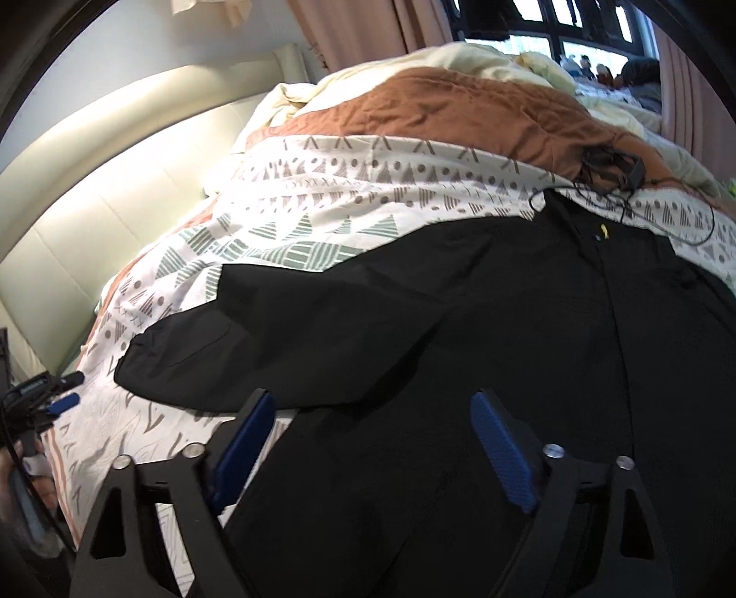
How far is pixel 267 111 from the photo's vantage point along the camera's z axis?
2.663 ft

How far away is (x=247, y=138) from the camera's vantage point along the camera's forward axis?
0.738 meters

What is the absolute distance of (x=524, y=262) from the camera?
0.969 feet

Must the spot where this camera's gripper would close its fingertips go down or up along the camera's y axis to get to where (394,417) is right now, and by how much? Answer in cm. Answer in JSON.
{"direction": "down", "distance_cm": 4.1}

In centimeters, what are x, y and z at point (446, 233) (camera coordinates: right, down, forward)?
(10.0, -11.2, 36.2)

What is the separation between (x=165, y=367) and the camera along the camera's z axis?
12.45 inches

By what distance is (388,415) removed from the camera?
21.2 cm

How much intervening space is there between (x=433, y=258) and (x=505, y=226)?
122 mm

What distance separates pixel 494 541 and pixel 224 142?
4.180 ft

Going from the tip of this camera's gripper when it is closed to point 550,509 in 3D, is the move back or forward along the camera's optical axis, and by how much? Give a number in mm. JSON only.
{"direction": "back", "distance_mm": 84}

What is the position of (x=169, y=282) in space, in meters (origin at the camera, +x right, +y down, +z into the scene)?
(-0.376, -0.063, 0.429)

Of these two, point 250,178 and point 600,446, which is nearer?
point 600,446

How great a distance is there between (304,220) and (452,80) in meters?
0.439

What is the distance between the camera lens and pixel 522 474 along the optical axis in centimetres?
6.2

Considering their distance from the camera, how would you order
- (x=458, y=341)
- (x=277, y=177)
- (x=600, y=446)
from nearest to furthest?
(x=600, y=446)
(x=458, y=341)
(x=277, y=177)

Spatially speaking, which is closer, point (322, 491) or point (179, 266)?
point (322, 491)

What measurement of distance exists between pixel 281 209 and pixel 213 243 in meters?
0.170

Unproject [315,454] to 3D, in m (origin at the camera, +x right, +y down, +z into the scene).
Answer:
(-0.043, 0.104, 0.195)

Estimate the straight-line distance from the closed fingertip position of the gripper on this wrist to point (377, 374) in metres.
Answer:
0.102

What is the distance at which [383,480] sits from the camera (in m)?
0.174

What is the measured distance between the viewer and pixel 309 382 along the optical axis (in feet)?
0.785

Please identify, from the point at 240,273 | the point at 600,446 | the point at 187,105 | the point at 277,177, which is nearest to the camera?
the point at 600,446

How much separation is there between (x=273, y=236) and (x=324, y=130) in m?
0.283

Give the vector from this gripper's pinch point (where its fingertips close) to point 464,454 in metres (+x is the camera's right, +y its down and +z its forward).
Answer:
(0.064, 0.060, 0.046)

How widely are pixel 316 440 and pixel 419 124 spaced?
1.816 feet

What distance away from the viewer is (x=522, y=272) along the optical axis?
0.285 m

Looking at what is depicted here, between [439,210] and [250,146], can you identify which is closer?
[439,210]
